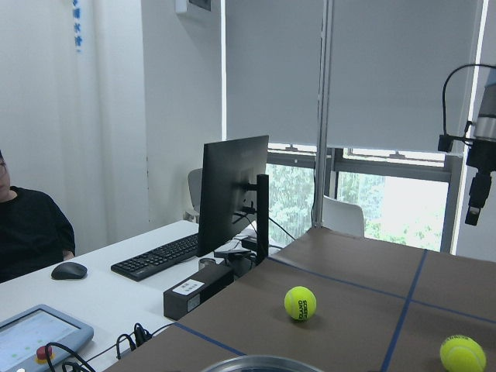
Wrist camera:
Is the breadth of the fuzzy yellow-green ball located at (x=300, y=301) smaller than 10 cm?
yes
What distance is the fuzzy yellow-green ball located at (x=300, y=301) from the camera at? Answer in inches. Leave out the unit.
29.6
